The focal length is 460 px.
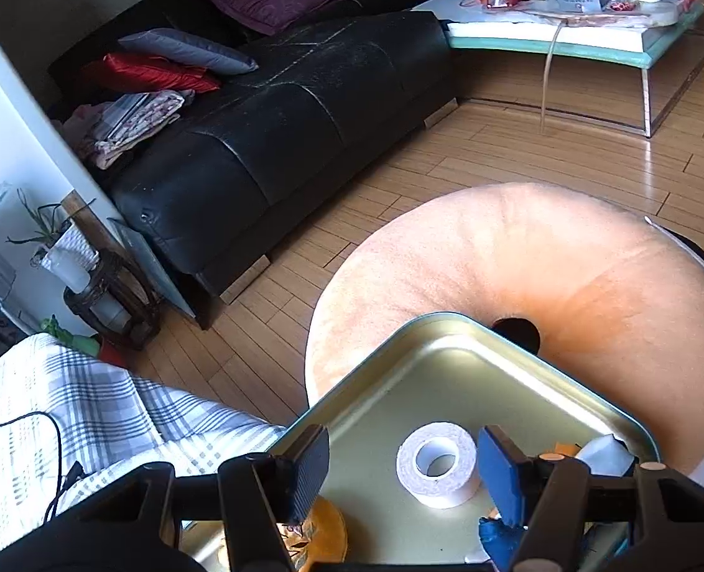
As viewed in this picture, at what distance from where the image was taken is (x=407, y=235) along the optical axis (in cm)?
42.1

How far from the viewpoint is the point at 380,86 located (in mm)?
1136

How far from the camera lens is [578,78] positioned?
123.9 centimetres

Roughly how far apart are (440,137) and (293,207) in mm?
485

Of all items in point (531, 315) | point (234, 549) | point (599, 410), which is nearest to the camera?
point (234, 549)

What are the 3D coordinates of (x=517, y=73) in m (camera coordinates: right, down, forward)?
(0.537, -0.732, 1.392)

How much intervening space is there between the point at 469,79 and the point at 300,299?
100.0 cm

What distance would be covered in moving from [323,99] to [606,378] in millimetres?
977

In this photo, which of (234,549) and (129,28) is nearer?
(234,549)

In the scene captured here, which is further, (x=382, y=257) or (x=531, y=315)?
(x=382, y=257)

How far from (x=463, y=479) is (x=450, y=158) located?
108.3cm

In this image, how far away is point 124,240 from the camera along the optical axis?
3.581 ft

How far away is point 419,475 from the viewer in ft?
0.819

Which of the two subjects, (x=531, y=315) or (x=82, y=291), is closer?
(x=531, y=315)

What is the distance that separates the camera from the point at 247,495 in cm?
7.8

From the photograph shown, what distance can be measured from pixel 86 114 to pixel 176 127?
571mm

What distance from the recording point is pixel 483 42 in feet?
3.765

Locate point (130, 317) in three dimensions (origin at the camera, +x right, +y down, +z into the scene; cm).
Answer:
(-62.5, 7.6, 120.3)

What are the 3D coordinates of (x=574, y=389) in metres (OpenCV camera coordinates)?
(0.128, 0.058, 0.242)

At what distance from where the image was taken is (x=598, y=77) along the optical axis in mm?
1196

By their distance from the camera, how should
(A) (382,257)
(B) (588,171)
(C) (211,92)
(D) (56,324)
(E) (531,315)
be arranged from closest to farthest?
1. (E) (531,315)
2. (A) (382,257)
3. (B) (588,171)
4. (D) (56,324)
5. (C) (211,92)

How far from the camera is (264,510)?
7.3 centimetres

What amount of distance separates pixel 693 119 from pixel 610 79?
12.15 inches
